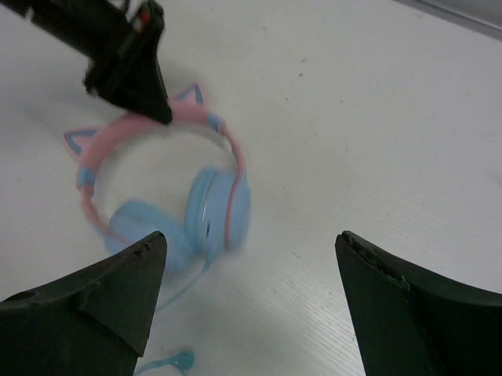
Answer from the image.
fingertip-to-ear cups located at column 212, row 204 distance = 137mm
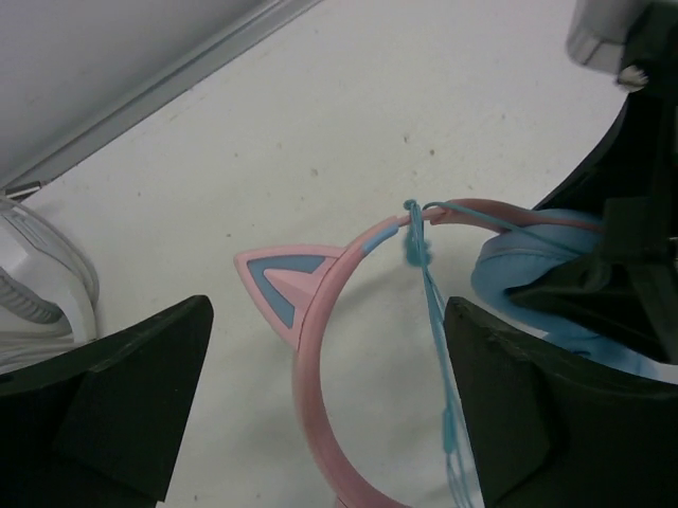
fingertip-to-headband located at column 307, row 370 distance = 47mm
